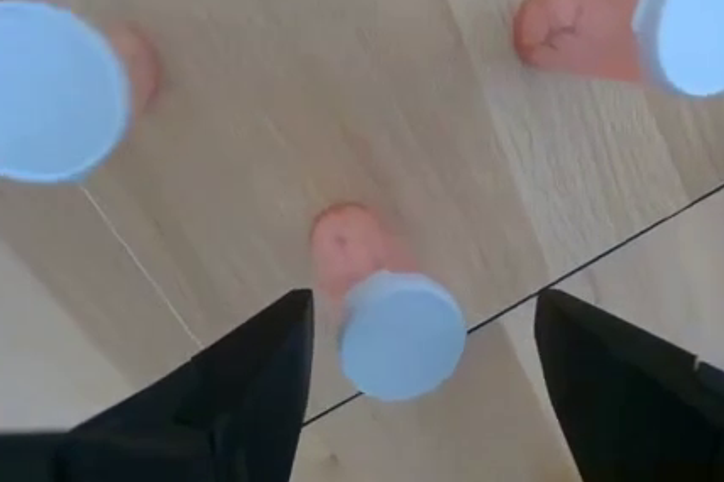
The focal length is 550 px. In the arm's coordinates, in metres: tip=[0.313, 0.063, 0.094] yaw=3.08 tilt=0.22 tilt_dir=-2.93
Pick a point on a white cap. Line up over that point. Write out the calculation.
White cap: pixel (27, 85)
Where the gripper would land: (376, 231)
Gap right in the picture ≈ -0.063 m
Gap up in the picture ≈ 0.045 m
Picture right, in the arm's axes = (cos(yaw), sin(yaw)) = (cos(3.08), sin(3.08)) = (-0.998, 0.062)
Picture up, in the arm's axes = (-sin(yaw), cos(yaw)) = (-0.062, -0.998)
Move = gap right × picture right + gap up × picture up = -0.063 × (-0.998, 0.062) + 0.045 × (-0.062, -0.998) = (0.060, -0.049) m
Goal = tip + move = (0.313, 0.063) + (0.060, -0.049) = (0.373, 0.014) m
Length of the move = √(0.060² + (-0.049)²) = 0.077 m
Lined up before moving (within 0.02 m)? 0.077 ≥ 0.02, so no
